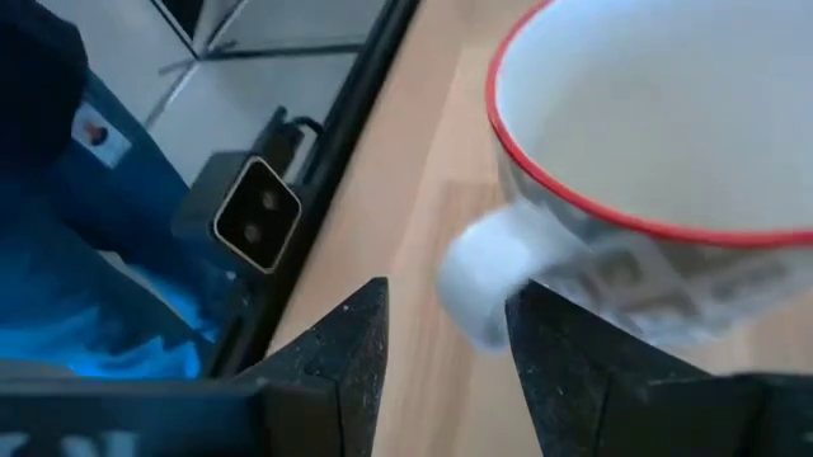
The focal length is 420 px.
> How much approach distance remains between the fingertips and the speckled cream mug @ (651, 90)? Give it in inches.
Close to 1.2 in.
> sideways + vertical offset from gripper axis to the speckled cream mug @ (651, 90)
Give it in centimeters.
You'd move 6.1 cm to the right and 5.1 cm up.
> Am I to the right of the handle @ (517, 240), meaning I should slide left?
No
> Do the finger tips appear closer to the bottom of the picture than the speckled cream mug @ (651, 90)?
Yes.
